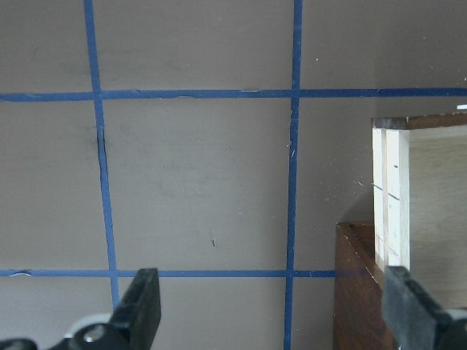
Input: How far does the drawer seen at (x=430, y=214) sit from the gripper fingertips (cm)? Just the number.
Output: 24.7
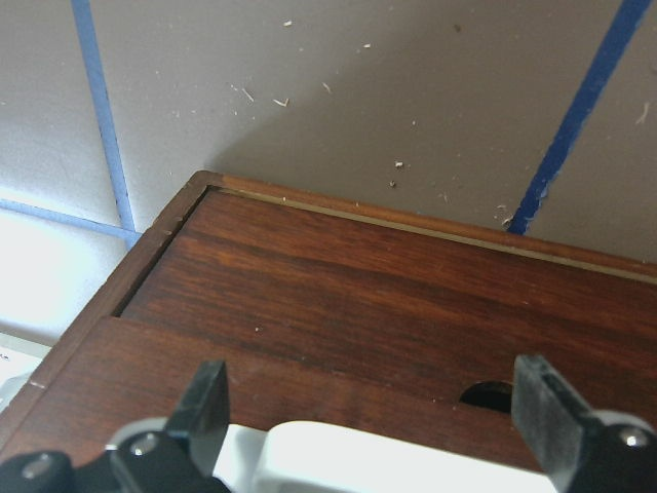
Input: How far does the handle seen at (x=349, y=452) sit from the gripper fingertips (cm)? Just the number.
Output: 3.4
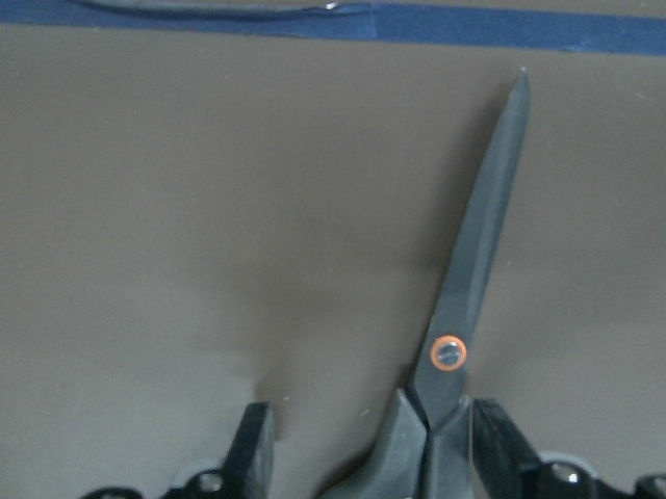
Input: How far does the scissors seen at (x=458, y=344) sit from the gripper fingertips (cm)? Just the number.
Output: 4.2
